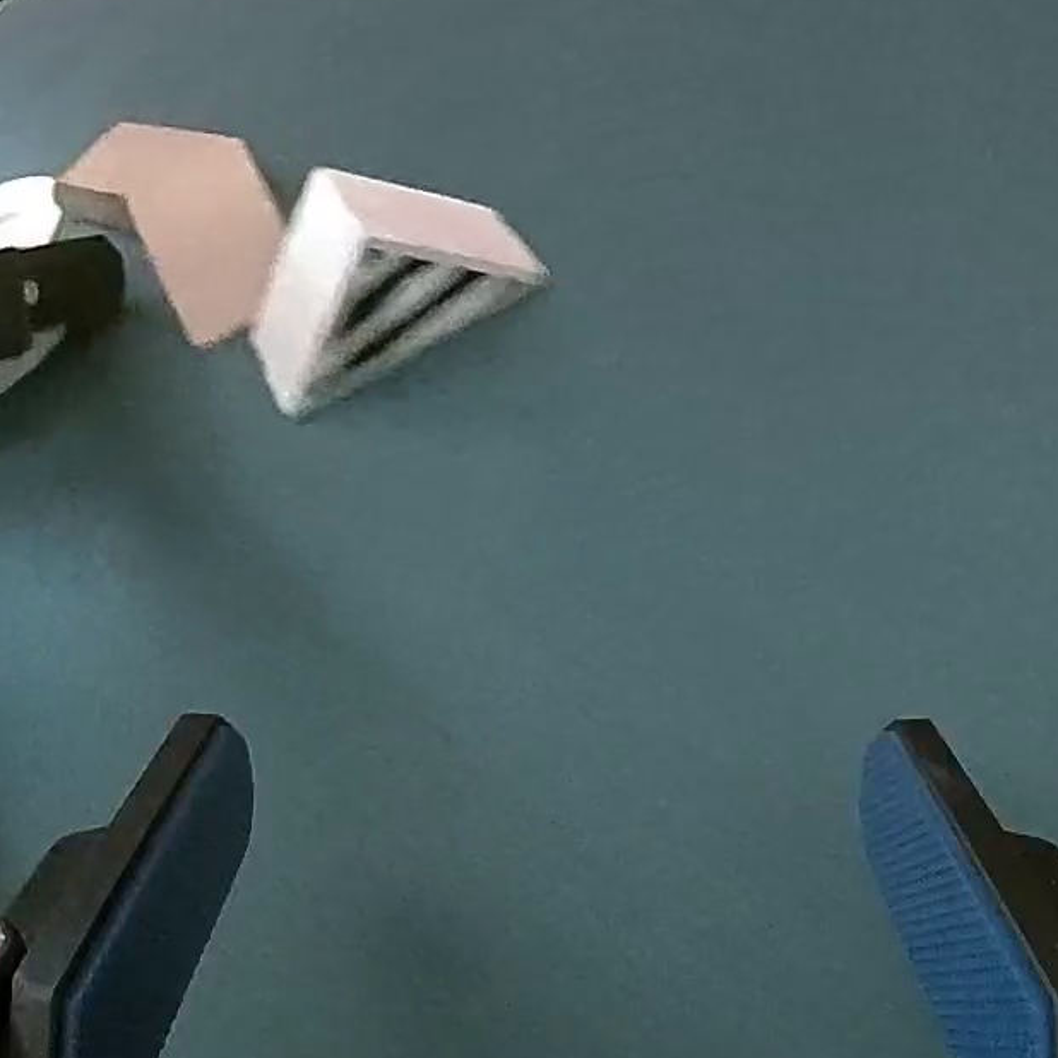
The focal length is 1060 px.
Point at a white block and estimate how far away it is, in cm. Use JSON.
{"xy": [379, 274], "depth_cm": 18.8}
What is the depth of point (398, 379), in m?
0.20
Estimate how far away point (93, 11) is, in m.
0.39
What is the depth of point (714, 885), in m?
0.13
